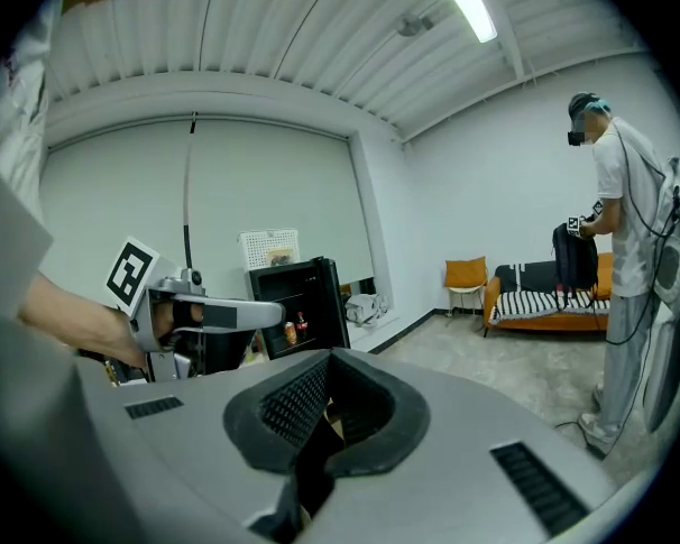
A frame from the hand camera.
Which is at less depth: point <396, 233> or point <201, 164>?
A: point <396, 233>
B: point <201, 164>
Answer:
B: point <201, 164>
Let me check the distance from point <236, 158> to point <195, 267>.
A: 21.8 in
B: 39.6 in
C: 71.9 in
Answer:
B: 39.6 in
What is the distance between the camera and point <336, 178>?
A: 70.0 in
B: 40.4 in
C: 23.3 in
Answer:
A: 70.0 in
Depth reading at point <236, 158>?
A: 21.3 in
B: 46.2 in
C: 216.2 in
D: 99.9 in
Answer:
B: 46.2 in
From this vantage point, how far off is point <236, 257>?
A: 81.7 in
B: 143.4 in
C: 46.5 in
Answer:
C: 46.5 in
How far off is point <195, 267> from whoever took this picture?
A: 39.9 in
B: 19.2 in
C: 83.1 in
Answer:
A: 39.9 in
Is point <488, 270> at less than 40 in from the camera?
A: Yes
B: No
Answer:
B: No
how far point <201, 164> from point <236, 257>
A: 87.6 in
B: 55.1 in
C: 34.7 in
D: 139.1 in
Answer:
C: 34.7 in
